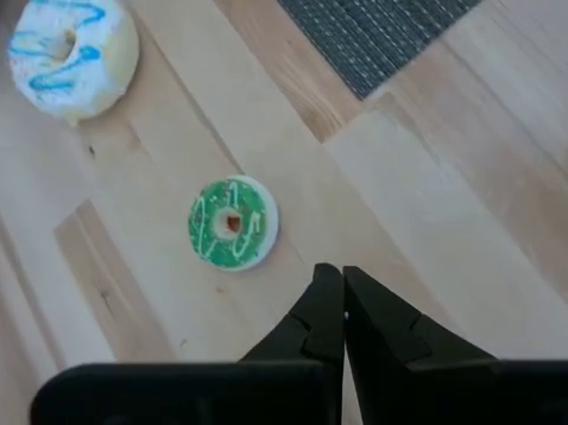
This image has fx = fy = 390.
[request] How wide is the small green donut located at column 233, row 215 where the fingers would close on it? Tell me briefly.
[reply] Probably around 4.7 centimeters.
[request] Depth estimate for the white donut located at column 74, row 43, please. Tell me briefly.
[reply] 23.4 centimeters, roughly.
